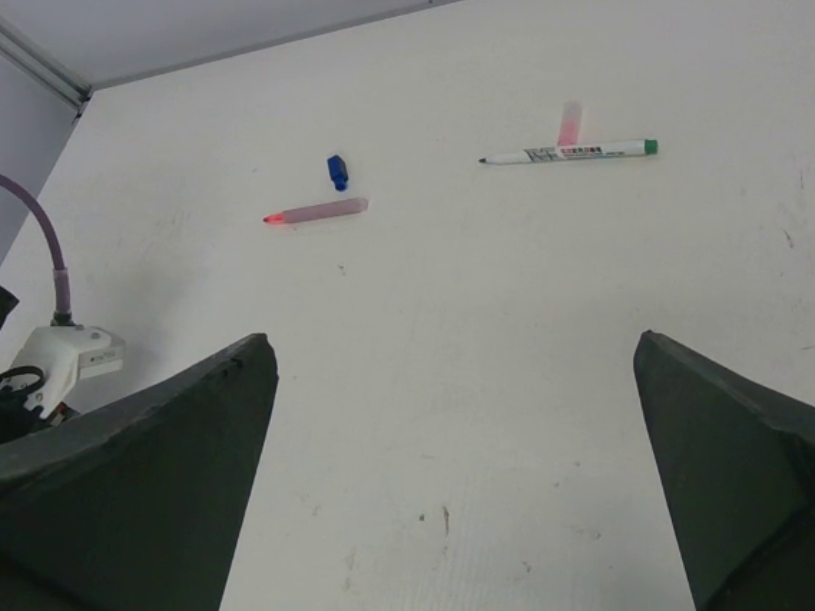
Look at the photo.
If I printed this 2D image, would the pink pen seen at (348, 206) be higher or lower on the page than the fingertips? Higher.
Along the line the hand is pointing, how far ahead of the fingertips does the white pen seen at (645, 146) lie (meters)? 0.258 meters.
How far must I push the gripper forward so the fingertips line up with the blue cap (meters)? 0.331 meters.
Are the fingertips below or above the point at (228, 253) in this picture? Below.
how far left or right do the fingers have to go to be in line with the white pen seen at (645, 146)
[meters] 0.128 meters to the right.
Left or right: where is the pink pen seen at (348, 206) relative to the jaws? Left.
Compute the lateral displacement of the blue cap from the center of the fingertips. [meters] 0.107 meters to the left.
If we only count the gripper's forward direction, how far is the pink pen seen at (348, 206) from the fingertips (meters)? 0.294 meters.
